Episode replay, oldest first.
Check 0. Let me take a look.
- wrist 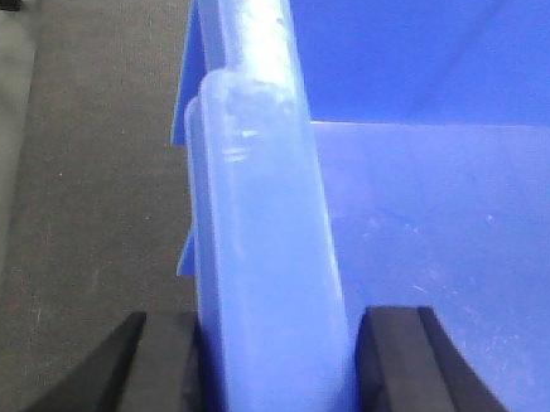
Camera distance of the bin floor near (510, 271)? Close to 312 millimeters.
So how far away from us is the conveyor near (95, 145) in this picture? Somewhere near 542 millimeters.
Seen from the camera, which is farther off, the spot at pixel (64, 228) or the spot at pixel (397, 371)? The spot at pixel (64, 228) lies farther out.
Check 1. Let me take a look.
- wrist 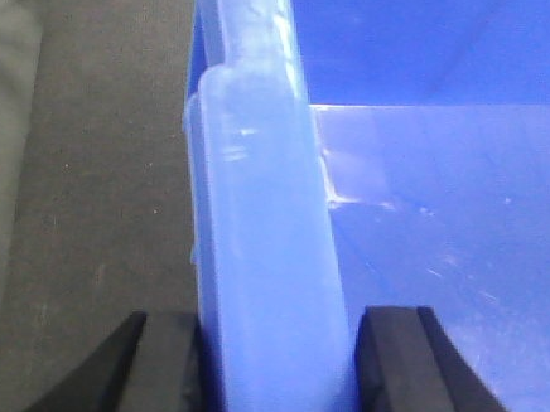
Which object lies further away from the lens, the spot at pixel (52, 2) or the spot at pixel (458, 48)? the spot at pixel (52, 2)
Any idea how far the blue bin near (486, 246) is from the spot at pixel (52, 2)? Best guess: 501 millimeters.
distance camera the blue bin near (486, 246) Roughly 318 millimeters from the viewpoint.
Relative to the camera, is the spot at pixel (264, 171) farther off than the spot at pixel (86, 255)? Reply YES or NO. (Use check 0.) NO
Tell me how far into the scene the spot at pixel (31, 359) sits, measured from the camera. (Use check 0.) It's 422 millimeters away.
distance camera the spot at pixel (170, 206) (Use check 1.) Depth: 488 millimeters.
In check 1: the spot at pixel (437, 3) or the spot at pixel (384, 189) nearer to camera Going with the spot at pixel (437, 3).
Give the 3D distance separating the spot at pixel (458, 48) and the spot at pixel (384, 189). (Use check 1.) Looks like 79 millimeters.
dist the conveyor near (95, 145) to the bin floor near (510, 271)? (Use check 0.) About 366 millimeters apart.
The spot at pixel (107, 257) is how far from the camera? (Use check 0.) Close to 477 millimeters.
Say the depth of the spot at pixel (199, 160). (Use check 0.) I'd say 110 millimeters.
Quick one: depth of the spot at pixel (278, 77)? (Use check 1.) The camera is 108 millimeters from the spot at pixel (278, 77).
